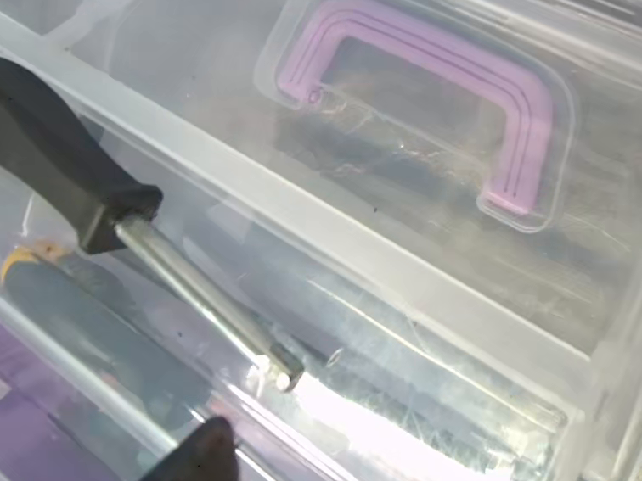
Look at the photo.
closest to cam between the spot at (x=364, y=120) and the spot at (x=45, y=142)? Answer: spot at (x=45, y=142)
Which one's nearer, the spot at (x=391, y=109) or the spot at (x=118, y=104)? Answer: spot at (x=118, y=104)
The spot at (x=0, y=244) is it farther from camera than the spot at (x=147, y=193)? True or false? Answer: true
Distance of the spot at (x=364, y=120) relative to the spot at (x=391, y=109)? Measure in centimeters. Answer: 1.4
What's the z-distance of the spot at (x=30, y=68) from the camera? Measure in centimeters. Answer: 19.9
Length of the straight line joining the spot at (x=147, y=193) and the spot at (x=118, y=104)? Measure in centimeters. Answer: 2.9
